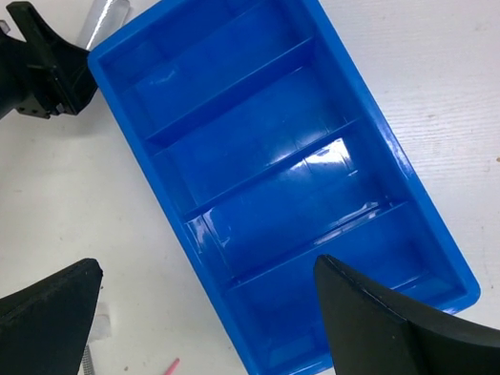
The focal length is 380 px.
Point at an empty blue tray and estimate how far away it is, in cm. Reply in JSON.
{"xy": [407, 169], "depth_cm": 29.1}
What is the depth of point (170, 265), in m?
0.424
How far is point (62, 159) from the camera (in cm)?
44.4
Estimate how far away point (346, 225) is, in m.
0.379
